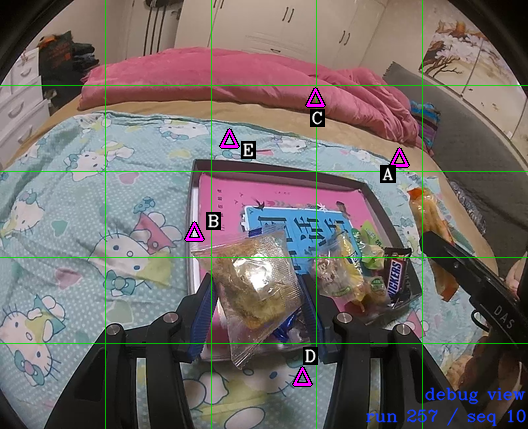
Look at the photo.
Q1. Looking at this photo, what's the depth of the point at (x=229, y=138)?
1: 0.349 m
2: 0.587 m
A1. 1

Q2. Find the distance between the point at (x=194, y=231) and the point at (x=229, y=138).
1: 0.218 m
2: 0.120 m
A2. 1

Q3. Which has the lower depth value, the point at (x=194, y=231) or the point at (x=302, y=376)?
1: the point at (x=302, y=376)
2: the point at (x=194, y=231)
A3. 1

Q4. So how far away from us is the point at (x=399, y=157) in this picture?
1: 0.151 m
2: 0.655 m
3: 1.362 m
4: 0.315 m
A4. 2

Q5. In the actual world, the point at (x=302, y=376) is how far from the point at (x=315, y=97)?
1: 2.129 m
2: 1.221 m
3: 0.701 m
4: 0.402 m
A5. 3

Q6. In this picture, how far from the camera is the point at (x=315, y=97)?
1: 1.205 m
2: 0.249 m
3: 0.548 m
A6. 3

